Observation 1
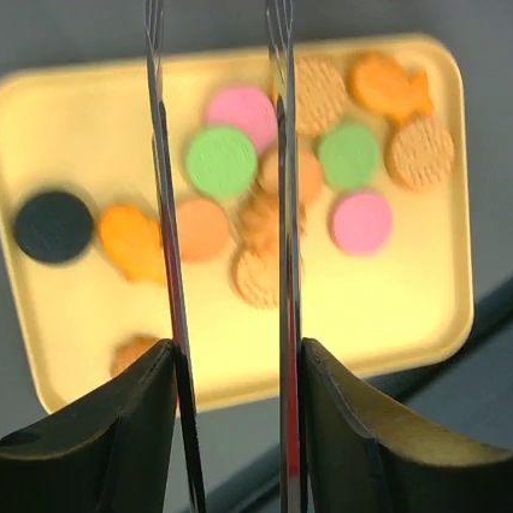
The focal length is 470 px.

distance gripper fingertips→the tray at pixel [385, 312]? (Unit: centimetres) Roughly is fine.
22
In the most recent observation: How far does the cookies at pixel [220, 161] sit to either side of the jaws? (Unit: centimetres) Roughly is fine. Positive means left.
1
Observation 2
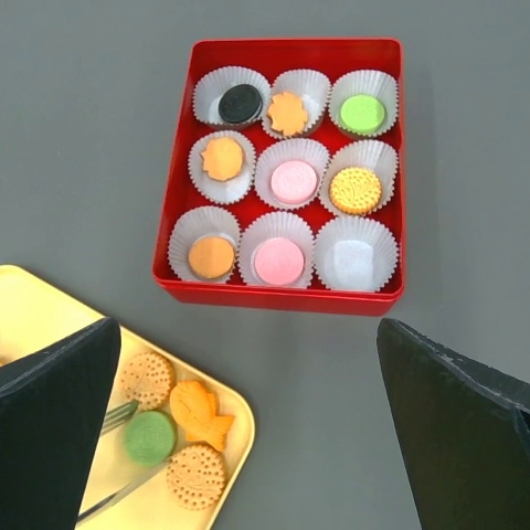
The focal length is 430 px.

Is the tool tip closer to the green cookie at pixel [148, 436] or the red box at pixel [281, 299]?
red box
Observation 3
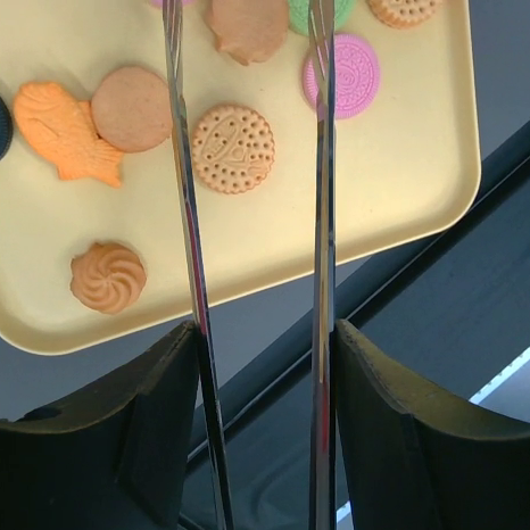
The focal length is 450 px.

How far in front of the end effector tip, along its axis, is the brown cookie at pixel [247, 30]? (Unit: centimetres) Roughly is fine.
16
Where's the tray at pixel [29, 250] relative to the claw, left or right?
left
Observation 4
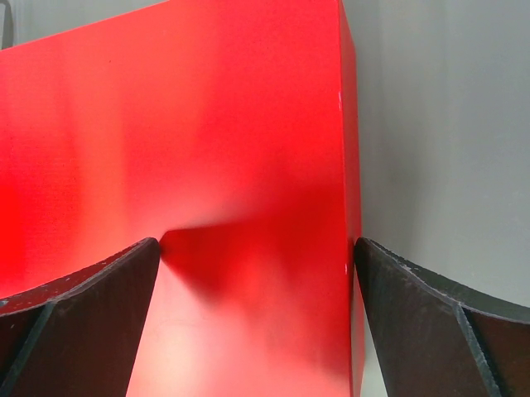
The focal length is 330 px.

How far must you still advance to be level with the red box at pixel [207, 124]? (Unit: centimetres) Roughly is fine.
3
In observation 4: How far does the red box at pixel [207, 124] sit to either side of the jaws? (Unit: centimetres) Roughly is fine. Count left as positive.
2
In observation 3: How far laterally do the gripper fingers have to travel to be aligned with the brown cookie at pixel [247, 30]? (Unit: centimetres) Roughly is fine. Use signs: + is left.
1
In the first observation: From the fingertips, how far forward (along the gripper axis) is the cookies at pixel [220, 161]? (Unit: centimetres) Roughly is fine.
17
